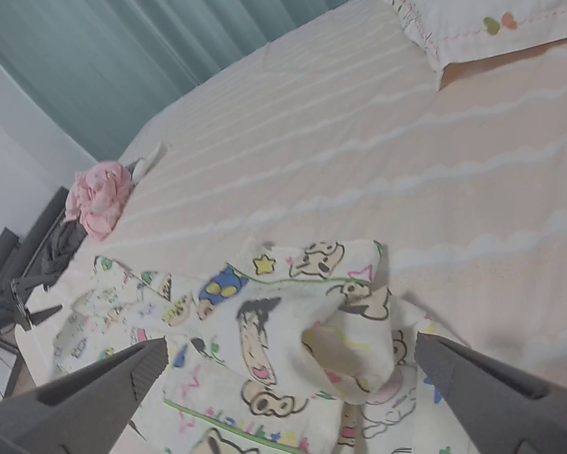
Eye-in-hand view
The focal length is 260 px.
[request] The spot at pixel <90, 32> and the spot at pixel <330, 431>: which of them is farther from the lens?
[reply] The spot at pixel <90, 32>
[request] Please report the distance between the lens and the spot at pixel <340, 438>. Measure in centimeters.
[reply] 12.6 cm
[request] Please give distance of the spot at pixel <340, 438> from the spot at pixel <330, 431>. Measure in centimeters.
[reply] 1.1 cm
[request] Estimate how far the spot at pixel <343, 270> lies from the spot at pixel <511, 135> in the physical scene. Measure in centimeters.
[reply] 19.7 cm
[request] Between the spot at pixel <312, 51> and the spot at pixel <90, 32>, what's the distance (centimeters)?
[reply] 174.6 cm
